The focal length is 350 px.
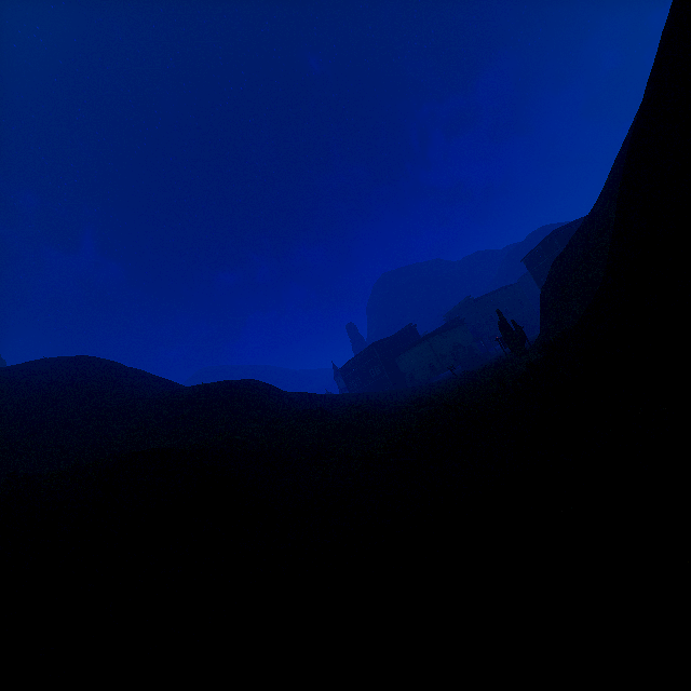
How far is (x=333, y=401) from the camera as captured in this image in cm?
4331

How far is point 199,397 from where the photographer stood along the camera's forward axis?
99.5 ft

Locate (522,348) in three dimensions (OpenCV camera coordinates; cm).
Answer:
(1333, 20, 2609)

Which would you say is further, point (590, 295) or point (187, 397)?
point (187, 397)

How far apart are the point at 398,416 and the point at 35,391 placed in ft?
107

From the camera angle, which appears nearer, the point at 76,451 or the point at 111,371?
the point at 76,451

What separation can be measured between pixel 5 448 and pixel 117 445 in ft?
18.3

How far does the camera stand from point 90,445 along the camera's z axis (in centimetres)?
2252

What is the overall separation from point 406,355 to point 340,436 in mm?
43220

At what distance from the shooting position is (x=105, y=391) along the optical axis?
109ft

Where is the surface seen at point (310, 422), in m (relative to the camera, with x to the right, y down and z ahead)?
(-2.57, 5.66, 25.34)

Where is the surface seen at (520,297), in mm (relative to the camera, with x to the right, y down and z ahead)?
(37515, -10273, 73875)

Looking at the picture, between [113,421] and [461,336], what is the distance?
5164 cm

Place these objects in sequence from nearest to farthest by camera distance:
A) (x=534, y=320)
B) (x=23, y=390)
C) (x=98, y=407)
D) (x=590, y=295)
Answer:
(x=590, y=295) < (x=98, y=407) < (x=23, y=390) < (x=534, y=320)

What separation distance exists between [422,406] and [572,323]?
426 inches

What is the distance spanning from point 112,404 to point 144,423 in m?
6.80

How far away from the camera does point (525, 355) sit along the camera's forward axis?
24.0m

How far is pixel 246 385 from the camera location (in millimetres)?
35031

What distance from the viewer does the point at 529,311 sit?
73375 millimetres

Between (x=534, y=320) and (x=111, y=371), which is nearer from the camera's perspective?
(x=111, y=371)

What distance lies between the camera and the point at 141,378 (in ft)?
134

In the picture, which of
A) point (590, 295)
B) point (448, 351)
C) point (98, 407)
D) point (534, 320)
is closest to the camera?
point (590, 295)

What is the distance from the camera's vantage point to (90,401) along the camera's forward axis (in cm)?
2997
